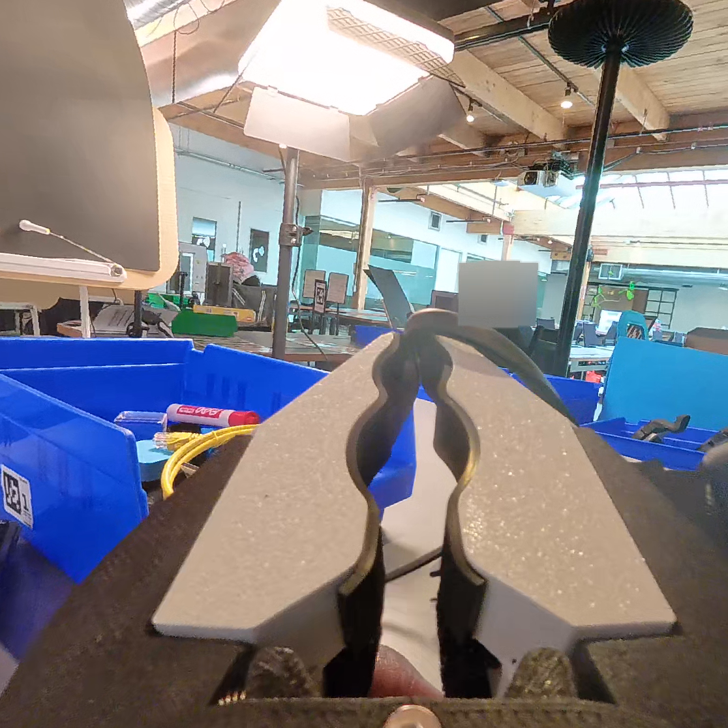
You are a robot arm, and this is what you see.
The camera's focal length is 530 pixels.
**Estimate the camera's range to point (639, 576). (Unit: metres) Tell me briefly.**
The range from the camera to point (639, 576) is 0.065 metres.

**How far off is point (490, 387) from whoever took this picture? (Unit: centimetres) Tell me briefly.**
The camera sees point (490, 387) at a depth of 10.4 centimetres.

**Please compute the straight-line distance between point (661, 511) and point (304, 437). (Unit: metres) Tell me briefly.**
A straight line from point (661, 511) to point (304, 437) would be 0.059 metres long.

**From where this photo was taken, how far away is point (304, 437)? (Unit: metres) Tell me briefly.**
Point (304, 437) has a depth from the camera of 0.095 metres.

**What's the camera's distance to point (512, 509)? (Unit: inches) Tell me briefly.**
In this image, the depth of point (512, 509) is roughly 3.0 inches.

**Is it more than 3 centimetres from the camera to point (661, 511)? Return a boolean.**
true

